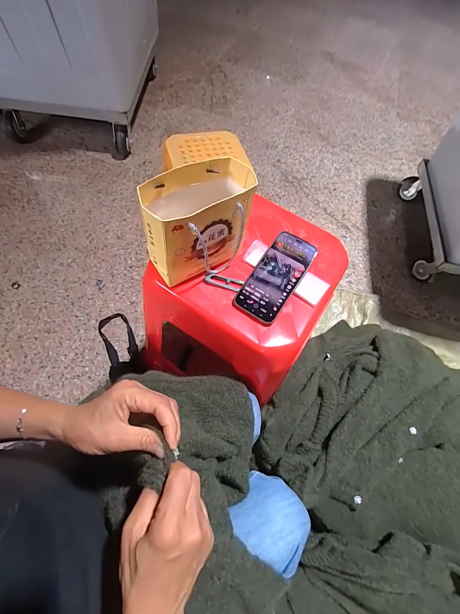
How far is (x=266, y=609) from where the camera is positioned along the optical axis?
0.36 m

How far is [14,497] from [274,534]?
327 mm

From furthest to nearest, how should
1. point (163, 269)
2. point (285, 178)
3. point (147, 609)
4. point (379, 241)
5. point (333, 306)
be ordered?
point (285, 178)
point (379, 241)
point (333, 306)
point (163, 269)
point (147, 609)

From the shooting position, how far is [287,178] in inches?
53.04

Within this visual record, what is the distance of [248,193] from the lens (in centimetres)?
40.0

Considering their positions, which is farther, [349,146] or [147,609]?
[349,146]

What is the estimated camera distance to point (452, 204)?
0.98m

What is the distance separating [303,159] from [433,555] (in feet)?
4.86

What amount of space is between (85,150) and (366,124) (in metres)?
1.42

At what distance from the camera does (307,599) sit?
0.60 meters

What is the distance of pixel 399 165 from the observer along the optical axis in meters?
1.44

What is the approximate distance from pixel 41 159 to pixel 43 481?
1295mm

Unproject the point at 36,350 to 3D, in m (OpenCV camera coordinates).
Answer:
(-0.589, 0.132, 0.861)

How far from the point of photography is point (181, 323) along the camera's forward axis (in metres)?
0.54

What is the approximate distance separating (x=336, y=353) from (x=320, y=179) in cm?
95.1

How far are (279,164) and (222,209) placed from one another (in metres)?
1.16

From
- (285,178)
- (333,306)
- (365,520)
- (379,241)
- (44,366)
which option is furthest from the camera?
(285,178)

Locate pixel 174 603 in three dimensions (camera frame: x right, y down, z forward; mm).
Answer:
(-46, 249, 236)

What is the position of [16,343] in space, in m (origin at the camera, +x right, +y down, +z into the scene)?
(-0.649, 0.110, 0.862)

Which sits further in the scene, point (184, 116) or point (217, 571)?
point (184, 116)

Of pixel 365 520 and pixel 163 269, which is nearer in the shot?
pixel 163 269

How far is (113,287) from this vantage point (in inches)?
39.25

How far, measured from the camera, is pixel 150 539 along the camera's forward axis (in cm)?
23.3
